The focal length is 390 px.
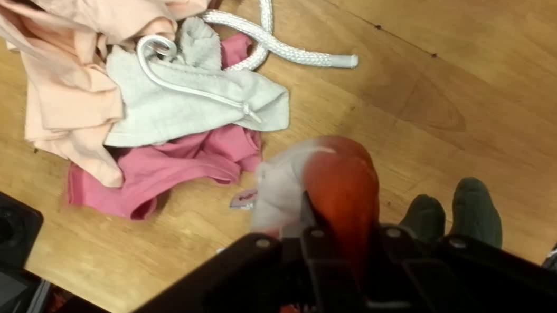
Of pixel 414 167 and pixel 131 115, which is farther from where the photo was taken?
pixel 414 167

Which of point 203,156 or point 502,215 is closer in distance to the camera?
point 203,156

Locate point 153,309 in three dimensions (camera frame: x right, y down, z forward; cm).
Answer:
(-2.9, 3.6, 8.9)

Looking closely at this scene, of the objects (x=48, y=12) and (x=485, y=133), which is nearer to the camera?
(x=48, y=12)

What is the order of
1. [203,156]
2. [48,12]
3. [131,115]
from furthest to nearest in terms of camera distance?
[203,156], [131,115], [48,12]

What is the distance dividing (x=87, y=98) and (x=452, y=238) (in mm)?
366

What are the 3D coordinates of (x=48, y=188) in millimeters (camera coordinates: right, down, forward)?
(-282, 39, 465)

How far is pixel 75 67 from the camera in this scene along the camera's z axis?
36.9 centimetres

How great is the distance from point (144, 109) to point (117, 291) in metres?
0.246

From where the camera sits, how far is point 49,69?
0.374m

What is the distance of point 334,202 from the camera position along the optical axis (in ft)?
0.458

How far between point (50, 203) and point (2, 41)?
0.200 metres

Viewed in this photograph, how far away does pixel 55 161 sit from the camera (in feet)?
1.510

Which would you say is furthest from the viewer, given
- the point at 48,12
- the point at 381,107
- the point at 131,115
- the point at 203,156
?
the point at 381,107

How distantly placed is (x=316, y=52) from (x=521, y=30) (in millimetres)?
218

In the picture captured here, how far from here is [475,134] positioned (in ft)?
1.442

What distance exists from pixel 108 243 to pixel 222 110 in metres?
0.230

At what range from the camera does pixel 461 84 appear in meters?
0.433

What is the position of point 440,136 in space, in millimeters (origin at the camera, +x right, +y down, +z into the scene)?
(181, -22, 441)

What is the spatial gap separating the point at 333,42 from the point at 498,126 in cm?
20.4

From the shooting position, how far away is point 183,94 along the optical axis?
37.9 cm

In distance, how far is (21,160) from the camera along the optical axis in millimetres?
463

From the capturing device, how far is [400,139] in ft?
1.453
